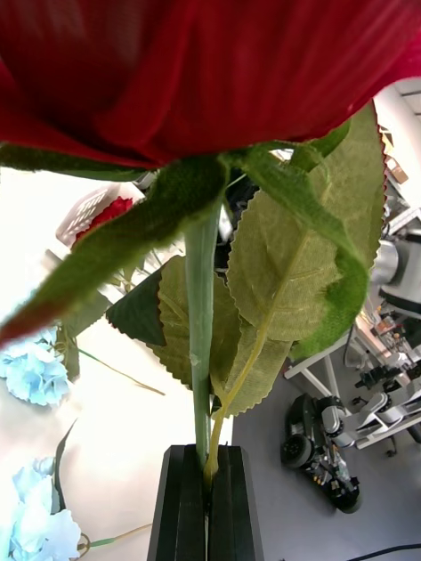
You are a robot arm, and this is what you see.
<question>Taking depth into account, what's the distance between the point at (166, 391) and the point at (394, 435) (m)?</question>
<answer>approximately 4.06 m</answer>
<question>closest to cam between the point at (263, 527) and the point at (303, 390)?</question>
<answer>the point at (263, 527)</answer>
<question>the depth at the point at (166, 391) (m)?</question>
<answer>approximately 0.64 m</answer>
